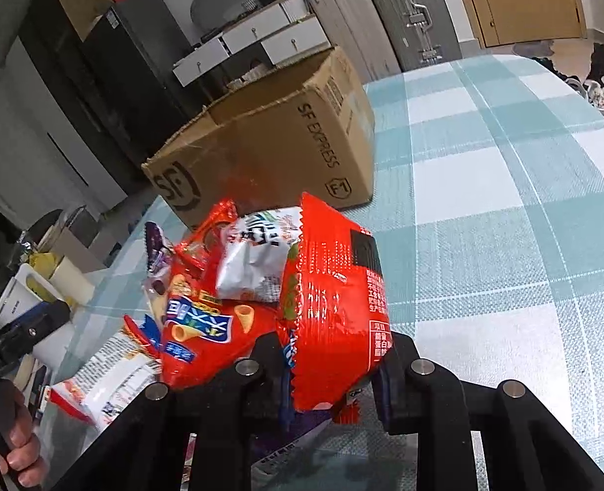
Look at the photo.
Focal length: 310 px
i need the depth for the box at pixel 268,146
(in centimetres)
22.9 cm
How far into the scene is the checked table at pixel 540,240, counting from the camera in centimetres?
14.9 cm
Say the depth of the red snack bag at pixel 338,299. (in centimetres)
9.2 cm
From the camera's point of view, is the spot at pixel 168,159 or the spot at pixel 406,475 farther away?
The spot at pixel 168,159
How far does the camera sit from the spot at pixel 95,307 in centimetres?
42.9 cm
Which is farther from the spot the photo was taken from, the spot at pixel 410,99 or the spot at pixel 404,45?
The spot at pixel 404,45
